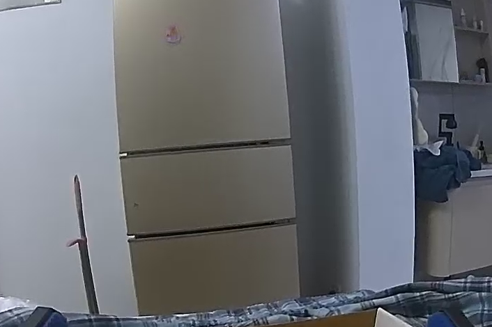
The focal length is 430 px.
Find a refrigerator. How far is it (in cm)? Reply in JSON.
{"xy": [204, 129], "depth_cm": 126.7}
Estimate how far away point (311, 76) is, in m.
1.774
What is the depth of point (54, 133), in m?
1.640
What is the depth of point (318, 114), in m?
1.733
